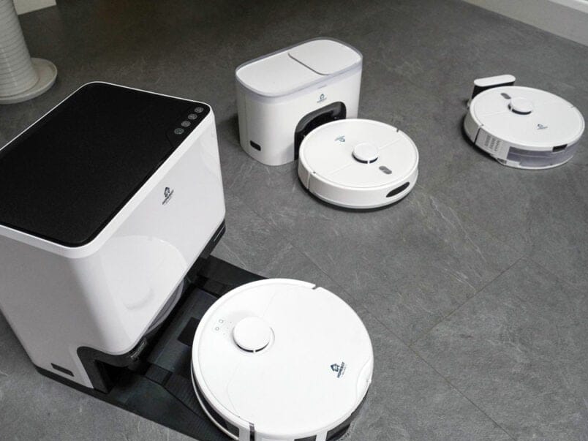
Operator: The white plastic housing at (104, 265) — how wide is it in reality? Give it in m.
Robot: 0.401 m
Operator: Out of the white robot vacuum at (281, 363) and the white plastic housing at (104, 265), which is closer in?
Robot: the white plastic housing
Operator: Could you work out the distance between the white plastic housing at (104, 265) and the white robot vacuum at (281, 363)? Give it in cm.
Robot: 43.0 cm
